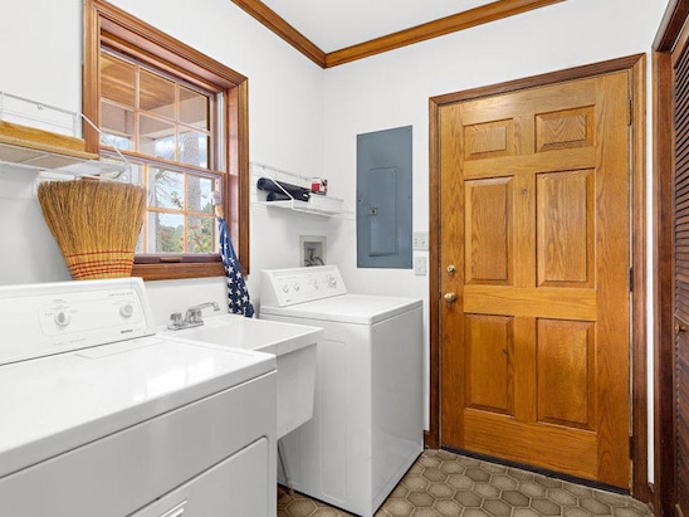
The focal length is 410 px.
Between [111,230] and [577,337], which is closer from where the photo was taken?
[111,230]

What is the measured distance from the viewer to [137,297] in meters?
1.36

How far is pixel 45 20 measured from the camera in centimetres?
135

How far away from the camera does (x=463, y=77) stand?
2.32 metres

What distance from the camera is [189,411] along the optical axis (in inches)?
35.1

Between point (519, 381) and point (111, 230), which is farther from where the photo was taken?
point (519, 381)

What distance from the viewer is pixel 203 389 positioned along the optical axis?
3.02ft

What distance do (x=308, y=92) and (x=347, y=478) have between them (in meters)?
2.23

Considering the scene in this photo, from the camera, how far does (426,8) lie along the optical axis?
7.31ft

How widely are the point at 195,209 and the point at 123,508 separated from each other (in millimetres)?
1471

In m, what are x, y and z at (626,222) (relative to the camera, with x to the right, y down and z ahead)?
(1.34, -0.17, 1.93)

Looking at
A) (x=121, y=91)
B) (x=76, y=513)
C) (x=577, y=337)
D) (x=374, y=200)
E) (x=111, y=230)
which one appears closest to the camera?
(x=76, y=513)

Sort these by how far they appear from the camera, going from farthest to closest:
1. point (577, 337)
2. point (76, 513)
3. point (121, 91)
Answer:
point (577, 337) → point (121, 91) → point (76, 513)

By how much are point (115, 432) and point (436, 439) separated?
6.69ft

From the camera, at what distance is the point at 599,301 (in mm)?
1997

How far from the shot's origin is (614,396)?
1.98 m

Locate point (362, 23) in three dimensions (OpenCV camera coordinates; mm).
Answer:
(107, -1373, 2369)

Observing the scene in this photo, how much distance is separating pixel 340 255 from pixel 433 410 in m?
1.11

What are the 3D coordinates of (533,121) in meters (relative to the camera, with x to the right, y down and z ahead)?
(1.00, -0.72, 2.14)

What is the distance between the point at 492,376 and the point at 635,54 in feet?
5.69

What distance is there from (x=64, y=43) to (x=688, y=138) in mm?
2218

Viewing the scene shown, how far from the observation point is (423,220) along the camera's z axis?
7.96ft

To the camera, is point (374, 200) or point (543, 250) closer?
point (543, 250)
